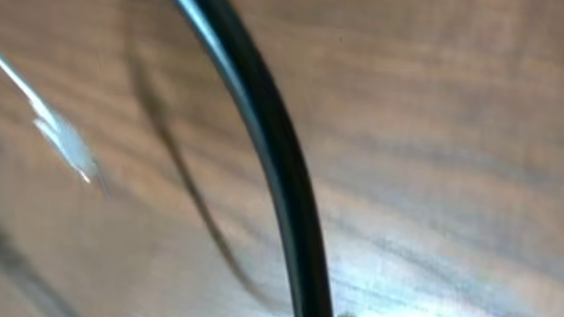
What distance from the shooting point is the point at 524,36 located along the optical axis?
0.564 ft

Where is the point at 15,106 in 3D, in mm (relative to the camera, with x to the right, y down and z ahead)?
(-137, -27, 289)

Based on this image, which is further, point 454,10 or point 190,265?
point 190,265

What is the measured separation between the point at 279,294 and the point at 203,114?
0.08 metres

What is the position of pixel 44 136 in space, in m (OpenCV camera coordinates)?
(-0.119, -0.011, 0.280)

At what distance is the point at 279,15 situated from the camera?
0.21 meters

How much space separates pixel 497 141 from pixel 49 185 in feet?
0.71

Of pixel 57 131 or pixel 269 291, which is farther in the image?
pixel 57 131

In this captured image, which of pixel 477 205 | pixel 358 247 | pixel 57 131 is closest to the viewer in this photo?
pixel 477 205

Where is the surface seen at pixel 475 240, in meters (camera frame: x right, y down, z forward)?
(0.066, 0.028, 0.181)

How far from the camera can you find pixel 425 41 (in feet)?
0.61

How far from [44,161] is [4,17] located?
7.8 cm

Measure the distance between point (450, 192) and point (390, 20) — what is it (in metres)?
0.06

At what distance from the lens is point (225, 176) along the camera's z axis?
229 mm

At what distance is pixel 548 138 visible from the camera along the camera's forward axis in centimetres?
17.0

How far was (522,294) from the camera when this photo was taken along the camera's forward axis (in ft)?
0.57

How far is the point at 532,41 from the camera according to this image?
171 mm

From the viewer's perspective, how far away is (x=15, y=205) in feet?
0.96

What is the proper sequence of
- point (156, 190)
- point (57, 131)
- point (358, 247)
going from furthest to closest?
point (57, 131), point (156, 190), point (358, 247)

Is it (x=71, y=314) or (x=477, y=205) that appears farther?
(x=71, y=314)

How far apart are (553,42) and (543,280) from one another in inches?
3.01

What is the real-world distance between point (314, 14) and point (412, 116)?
54mm

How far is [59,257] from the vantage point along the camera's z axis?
279mm
